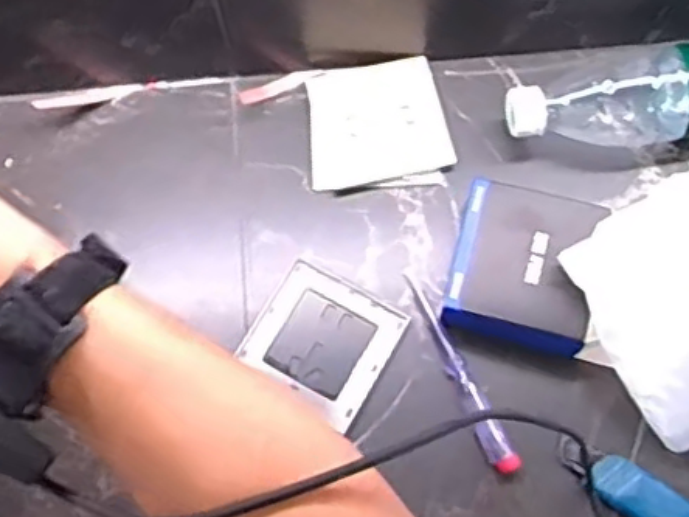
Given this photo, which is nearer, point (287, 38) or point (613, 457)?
point (613, 457)

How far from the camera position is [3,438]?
1.213ft

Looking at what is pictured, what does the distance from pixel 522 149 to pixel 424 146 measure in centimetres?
6.8

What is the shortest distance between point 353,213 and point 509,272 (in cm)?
11.7

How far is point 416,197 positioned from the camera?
0.61 metres

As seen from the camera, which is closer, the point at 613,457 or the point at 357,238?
the point at 613,457

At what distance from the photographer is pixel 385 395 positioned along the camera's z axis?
56.1 cm

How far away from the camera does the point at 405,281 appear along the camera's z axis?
23.01 inches

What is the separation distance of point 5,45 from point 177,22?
0.11 meters

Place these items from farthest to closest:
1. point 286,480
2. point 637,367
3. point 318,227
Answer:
point 318,227 > point 637,367 > point 286,480

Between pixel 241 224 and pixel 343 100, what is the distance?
11.2 cm

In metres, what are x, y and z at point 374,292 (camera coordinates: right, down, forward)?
(0.020, 0.022, 0.580)

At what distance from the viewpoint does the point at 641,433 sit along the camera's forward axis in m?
0.55

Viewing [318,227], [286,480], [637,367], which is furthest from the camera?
[318,227]

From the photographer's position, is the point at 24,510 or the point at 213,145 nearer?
the point at 24,510

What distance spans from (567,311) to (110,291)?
0.28 metres

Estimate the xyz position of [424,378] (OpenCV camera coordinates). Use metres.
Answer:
(0.051, 0.076, 0.564)

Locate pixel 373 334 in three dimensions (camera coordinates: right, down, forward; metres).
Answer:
(0.019, 0.049, 0.571)

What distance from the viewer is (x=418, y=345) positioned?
1.866 feet

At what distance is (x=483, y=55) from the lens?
634mm

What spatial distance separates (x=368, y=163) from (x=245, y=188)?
8.6 cm

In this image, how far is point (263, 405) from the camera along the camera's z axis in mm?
361

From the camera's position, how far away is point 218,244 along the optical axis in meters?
0.60
